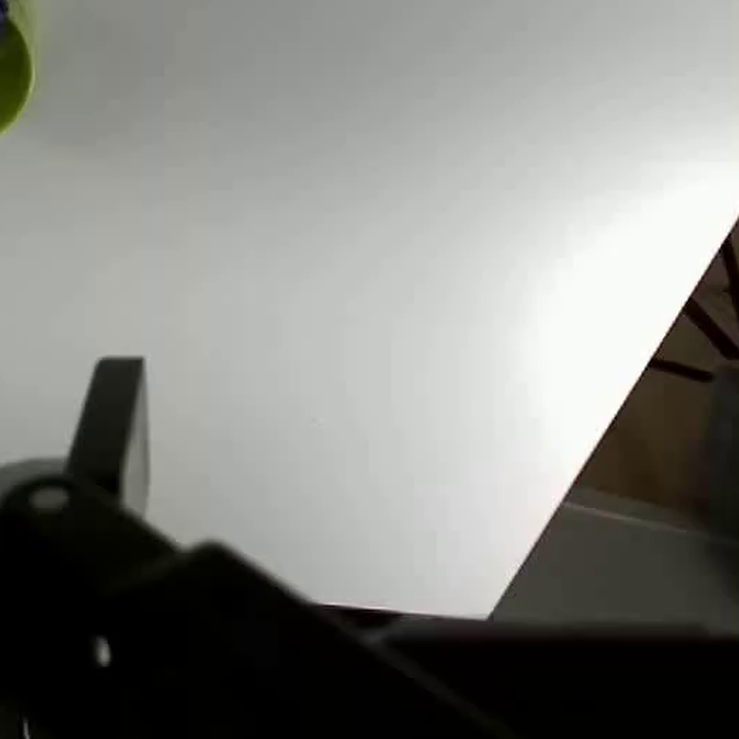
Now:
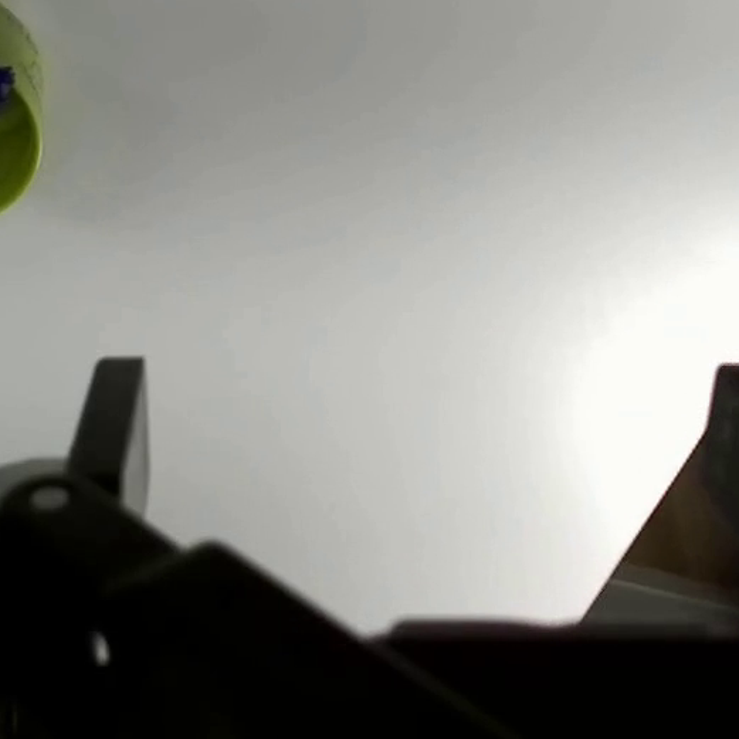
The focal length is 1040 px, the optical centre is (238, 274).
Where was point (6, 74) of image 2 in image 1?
[1, 3]
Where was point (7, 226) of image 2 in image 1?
[2, 147]
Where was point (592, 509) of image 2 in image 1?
[554, 420]
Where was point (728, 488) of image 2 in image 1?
on the gripper
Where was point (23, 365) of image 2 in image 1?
[19, 285]
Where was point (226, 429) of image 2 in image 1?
[210, 345]
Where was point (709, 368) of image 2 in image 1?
[662, 284]
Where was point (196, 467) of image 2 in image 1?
[183, 381]
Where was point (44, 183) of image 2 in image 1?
[36, 107]
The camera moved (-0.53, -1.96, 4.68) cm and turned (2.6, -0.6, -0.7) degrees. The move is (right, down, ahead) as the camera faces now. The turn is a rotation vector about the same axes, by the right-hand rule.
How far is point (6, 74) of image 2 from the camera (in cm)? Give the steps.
Same point in image 1: (1, 3)
Lens distortion: small
Without the rotation = (1, 3) rotated by (-2.6, 0.6, 0.7) degrees = (18, 51)
Parallax in y = 51 - 74 = -23 px
Pixels from centre = 51 - 274 = -223 px
Depth = (focal length × move down - pixels from centre × move ahead) / parallax = (1040 × (-1.96) - (-223) × 4.68) / (-23) = (-2038.4 - (-1043.64)) / (-23) = -994.76 / (-23) = 43.3 cm
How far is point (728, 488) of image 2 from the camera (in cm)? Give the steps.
Same point in image 1: it moves with the camera, so can't triangulate
Depth by eye ≈ 15.3 cm
